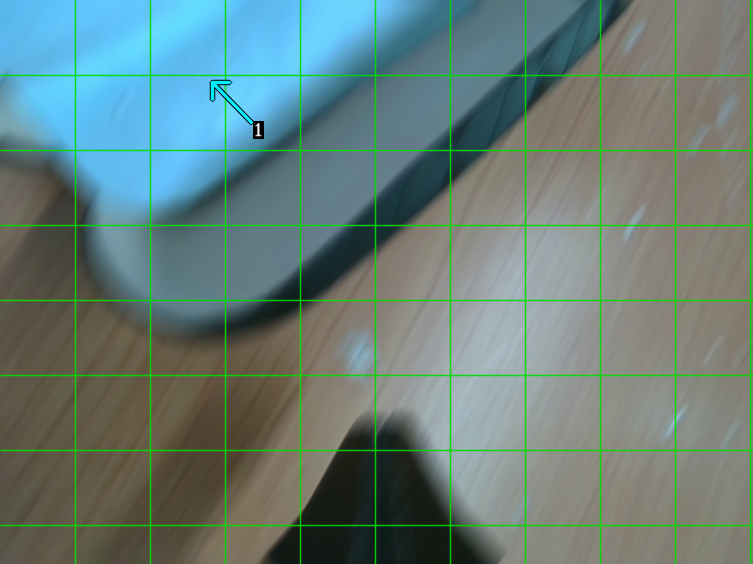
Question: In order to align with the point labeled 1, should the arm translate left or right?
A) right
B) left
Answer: B

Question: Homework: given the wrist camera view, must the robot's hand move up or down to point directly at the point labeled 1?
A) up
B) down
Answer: A

